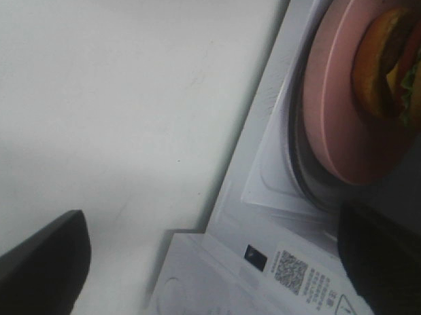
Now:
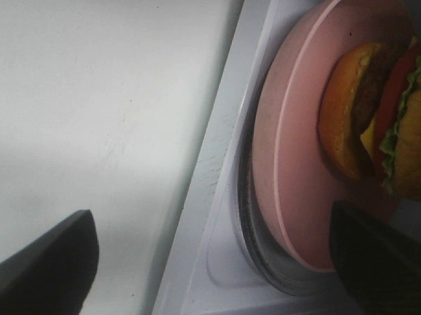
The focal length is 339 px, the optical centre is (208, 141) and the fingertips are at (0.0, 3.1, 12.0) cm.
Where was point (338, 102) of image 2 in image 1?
[370, 51]
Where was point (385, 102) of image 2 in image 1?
[407, 50]
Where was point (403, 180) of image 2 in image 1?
[417, 111]
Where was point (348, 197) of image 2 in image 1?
[369, 138]
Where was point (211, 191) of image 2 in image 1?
[268, 112]
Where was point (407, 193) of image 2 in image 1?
[419, 122]
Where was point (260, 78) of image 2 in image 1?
[313, 28]
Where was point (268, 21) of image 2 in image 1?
out of view
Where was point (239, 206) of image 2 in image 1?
[288, 127]
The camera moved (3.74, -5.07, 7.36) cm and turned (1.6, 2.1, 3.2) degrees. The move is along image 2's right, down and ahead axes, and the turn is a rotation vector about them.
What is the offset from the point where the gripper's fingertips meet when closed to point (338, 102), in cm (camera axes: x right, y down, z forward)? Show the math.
In image 1: (370, 51)
Lens distortion: small
With the camera's turn undone = (370, 51) rotated by (-1.6, -2.1, -3.2) degrees = (349, 54)
Shift in y = 54 - 102 = -48 px
Pixels from centre = 54 - 141 = -87 px
Depth = (focal length * move down - pixels from centre * move ahead) / shift = (339 * (-5.07) - (-87) * 7.36) / (-48) = (-1718.73 - (-640.32)) / (-48) = -1078.41 / (-48) = 22.5 cm
Right of the camera = (x - centre x) * depth / focal length = (338 - 208) * 22.5 / 339 = 8.6 cm
Down from the camera = (y - centre y) * depth / focal length = (102 - 141) * 22.5 / 339 = -2.6 cm
Offset = (right, down, depth) - fingertips = (8.6, -2.6, 22.5) - (0.0, 3.1, 12.0) = (8.6, -5.7, 10.5) cm
Between the fingers? no
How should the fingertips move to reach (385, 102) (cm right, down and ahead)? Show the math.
In image 1: (407, 50)
Lens distortion: small
With the camera's turn undone = (407, 50) rotated by (-1.6, -2.1, -3.2) degrees = (384, 51)
Shift in y = 51 - 102 = -51 px
Pixels from centre = 51 - 141 = -90 px
Depth = (focal length * move down - pixels from centre * move ahead) / shift = (339 * (-5.07) - (-90) * 7.36) / (-51) = (-1718.73 - (-662.4)) / (-51) = -1056.33 / (-51) = 20.7 cm
Right of the camera: about 10.6 cm
Down from the camera: about -2.3 cm
Offset = (right, down, depth) - fingertips = (10.6, -2.3, 20.7) - (0.0, 3.1, 12.0) = (10.6, -5.4, 8.7) cm
Between the fingers? no
